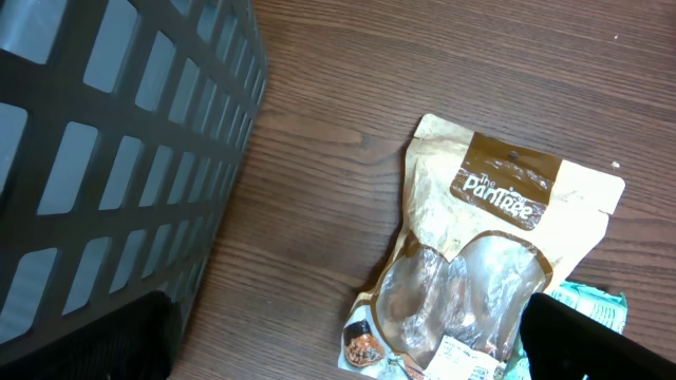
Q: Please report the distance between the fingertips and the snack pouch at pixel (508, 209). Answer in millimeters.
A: 210 millimeters
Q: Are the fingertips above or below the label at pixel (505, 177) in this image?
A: below
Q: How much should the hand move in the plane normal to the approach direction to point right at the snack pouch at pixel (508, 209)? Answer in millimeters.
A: right 129 millimeters; down 54 millimeters
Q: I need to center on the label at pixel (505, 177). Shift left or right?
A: right
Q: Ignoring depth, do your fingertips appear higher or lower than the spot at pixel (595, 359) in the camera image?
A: higher
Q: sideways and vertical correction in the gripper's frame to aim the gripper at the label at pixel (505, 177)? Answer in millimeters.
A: right 128 millimeters; down 34 millimeters
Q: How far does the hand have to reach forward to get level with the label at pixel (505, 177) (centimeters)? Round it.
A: 17 centimeters
